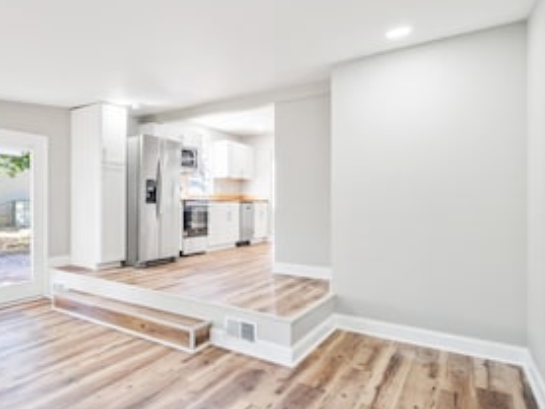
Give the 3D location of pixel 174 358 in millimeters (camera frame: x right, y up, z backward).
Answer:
(-791, -1185, -3270)

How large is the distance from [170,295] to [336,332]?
1.48 meters

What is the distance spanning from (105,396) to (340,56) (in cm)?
322

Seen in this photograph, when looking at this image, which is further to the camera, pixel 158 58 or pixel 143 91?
pixel 143 91

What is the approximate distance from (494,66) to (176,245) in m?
4.08

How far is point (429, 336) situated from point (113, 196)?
3535 mm

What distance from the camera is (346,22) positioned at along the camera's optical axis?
10.7 feet

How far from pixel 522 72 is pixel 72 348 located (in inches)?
152

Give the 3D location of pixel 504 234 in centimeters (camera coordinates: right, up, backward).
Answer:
(147, -21, -378)

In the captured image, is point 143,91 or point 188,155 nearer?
point 143,91

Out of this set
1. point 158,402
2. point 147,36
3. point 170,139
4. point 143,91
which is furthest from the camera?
point 170,139

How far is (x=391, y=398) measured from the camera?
9.88ft

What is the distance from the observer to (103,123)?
4943 mm

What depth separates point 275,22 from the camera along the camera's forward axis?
10.1 ft

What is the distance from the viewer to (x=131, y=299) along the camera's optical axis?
4224 mm

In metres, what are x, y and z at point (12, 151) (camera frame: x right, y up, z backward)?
(-3.00, 0.63, -4.39)

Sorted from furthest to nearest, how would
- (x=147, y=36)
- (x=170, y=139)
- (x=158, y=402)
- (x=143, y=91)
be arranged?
1. (x=170, y=139)
2. (x=143, y=91)
3. (x=147, y=36)
4. (x=158, y=402)

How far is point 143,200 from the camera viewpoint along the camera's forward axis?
5.52 metres

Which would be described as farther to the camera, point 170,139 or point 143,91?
point 170,139

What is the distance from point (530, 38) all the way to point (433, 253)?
158 cm

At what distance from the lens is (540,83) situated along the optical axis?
3209 millimetres

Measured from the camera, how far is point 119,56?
3353 millimetres

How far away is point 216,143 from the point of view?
768 cm
